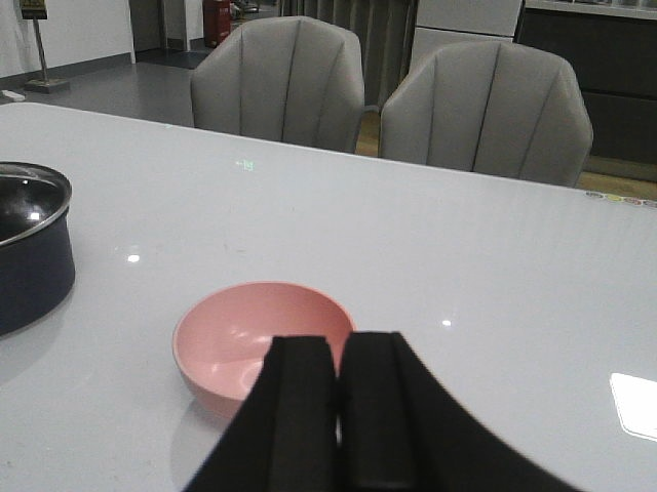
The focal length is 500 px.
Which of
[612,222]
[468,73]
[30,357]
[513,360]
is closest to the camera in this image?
[30,357]

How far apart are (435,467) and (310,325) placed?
35.4cm

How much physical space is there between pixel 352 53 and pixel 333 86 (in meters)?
0.10

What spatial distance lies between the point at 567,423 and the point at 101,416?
349mm

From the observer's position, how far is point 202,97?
4.463ft

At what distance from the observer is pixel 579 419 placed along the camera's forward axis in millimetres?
397

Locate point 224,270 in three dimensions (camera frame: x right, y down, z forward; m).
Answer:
(-0.111, 0.040, 0.549)

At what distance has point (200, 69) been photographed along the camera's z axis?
4.413ft

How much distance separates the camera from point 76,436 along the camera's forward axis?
13.88 inches

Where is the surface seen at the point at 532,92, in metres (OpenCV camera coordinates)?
(0.484, -0.331, 1.196)

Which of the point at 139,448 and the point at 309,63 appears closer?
the point at 139,448

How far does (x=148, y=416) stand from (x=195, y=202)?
37.1 centimetres

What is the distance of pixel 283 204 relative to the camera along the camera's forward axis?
708 mm

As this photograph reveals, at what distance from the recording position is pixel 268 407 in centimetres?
8.5

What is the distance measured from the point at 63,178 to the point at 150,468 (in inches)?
12.17

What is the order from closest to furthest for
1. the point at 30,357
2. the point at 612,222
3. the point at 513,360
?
1. the point at 30,357
2. the point at 513,360
3. the point at 612,222

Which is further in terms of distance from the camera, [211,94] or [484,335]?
[211,94]

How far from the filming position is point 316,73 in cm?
135.8

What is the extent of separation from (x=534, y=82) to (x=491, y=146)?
17.1 cm

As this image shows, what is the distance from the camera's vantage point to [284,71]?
140.4 centimetres

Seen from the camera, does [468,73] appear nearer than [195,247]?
No

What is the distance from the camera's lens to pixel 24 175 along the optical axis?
0.51 m

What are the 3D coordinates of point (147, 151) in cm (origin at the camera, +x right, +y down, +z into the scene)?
(-30.2, -13.9, 85.6)
